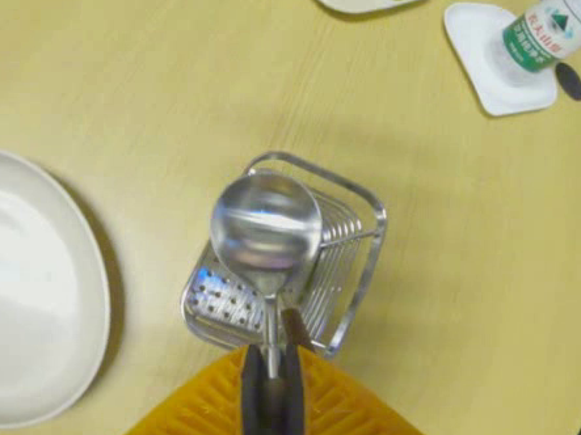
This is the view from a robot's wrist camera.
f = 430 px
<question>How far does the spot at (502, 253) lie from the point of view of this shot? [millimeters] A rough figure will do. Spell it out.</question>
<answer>Three hundred fifty-six millimetres</answer>
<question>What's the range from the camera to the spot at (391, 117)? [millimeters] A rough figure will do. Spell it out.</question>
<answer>Three hundred forty-five millimetres</answer>
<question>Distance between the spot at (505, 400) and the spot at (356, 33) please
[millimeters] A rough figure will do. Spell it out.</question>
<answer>Four hundred eleven millimetres</answer>
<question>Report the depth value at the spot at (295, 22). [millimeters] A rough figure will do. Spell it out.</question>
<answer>Three hundred thirty-six millimetres</answer>
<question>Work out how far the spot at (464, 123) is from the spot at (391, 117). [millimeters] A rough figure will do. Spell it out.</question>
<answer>Seventy-seven millimetres</answer>
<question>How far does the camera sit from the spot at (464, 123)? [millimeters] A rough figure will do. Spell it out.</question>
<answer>Three hundred sixty-two millimetres</answer>
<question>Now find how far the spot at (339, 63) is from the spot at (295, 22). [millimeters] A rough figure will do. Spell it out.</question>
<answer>Fifty-seven millimetres</answer>
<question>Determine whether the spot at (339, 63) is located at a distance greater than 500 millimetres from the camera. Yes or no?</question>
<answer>No</answer>
